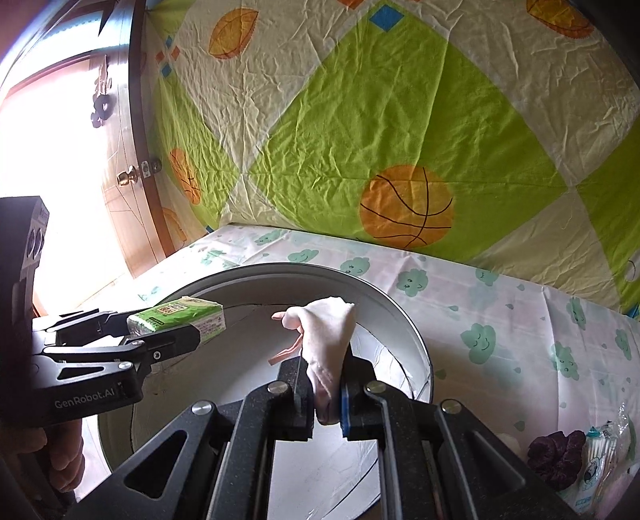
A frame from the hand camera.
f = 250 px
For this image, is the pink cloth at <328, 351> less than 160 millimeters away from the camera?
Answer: yes
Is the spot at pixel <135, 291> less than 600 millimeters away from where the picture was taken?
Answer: yes
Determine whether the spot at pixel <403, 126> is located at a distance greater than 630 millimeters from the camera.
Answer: no
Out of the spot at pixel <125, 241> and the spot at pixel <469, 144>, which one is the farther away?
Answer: the spot at pixel <125, 241>
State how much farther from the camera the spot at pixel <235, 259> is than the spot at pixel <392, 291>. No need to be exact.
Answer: 114 millimeters
